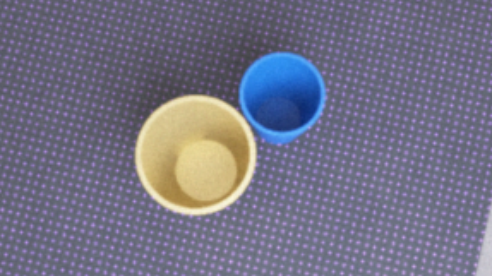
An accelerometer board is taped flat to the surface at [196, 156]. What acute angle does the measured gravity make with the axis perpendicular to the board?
~0 degrees.
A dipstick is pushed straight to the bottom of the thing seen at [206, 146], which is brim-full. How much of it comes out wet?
~103 millimetres.
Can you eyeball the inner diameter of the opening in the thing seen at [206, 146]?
~92 millimetres.
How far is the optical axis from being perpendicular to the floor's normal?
~79 degrees.
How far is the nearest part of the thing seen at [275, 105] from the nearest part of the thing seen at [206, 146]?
~5 millimetres.
